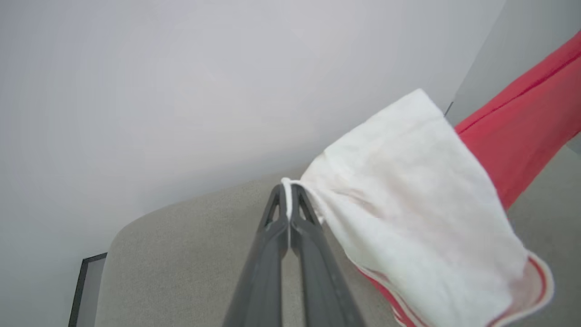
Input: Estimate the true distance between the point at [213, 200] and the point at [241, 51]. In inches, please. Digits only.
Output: 11.9
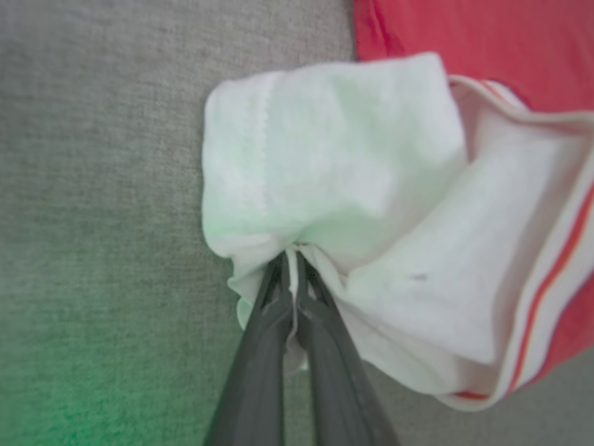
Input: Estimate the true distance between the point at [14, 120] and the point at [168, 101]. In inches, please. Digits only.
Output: 1.5
